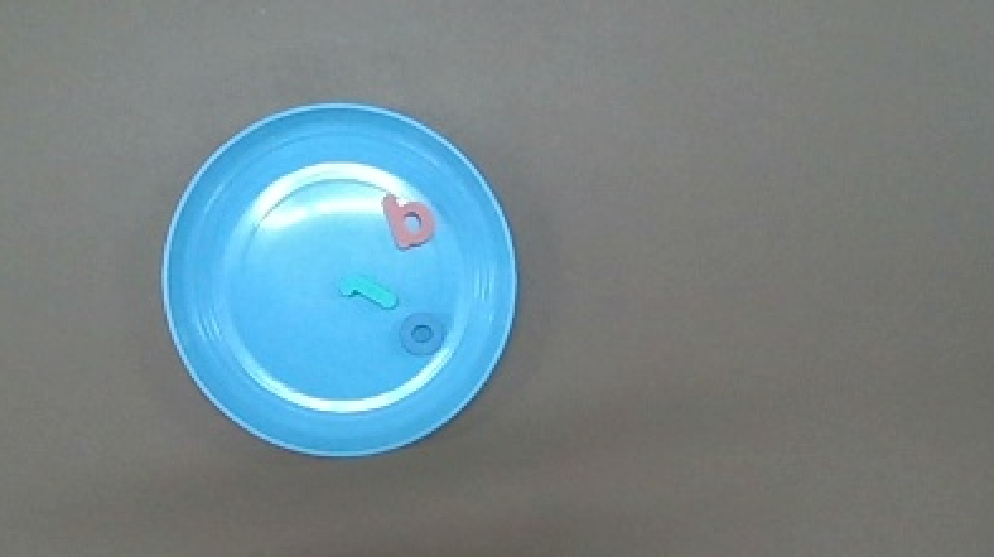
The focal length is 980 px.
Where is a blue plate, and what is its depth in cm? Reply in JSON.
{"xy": [341, 268], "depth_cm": 56.5}
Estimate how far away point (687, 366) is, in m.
0.586
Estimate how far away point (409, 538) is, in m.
0.593
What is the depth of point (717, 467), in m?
0.594
